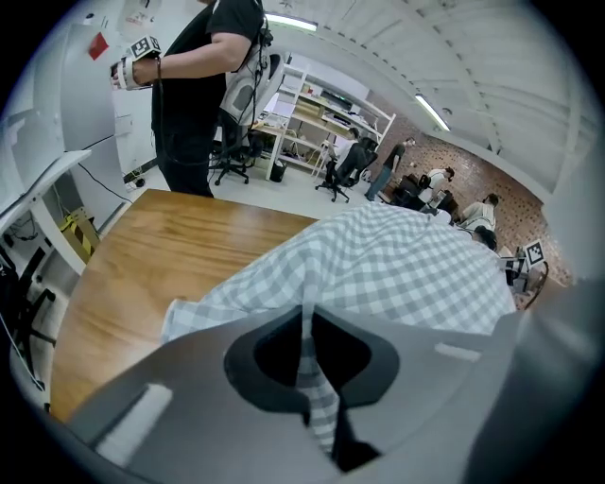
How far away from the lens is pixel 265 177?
1.786 metres

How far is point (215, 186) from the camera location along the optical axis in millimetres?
1278

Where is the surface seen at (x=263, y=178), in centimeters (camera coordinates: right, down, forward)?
(-53.0, -76.2, 175.2)

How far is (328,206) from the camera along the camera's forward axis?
1.917 m

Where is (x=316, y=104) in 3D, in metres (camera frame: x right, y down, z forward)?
(0.200, -2.202, 1.880)

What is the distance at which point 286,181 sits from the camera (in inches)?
76.71

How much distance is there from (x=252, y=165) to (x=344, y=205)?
4.864 feet

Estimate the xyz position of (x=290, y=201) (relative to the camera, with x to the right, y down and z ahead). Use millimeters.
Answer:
(-155, -402, 1618)

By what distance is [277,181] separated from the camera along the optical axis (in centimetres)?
182.8

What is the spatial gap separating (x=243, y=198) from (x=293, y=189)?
28.82 inches

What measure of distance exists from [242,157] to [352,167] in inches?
60.34

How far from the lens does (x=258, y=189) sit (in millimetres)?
1531

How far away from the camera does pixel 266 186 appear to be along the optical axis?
5.365 ft

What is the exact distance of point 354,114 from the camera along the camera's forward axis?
2165mm

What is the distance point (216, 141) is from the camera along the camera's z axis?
112.2 cm
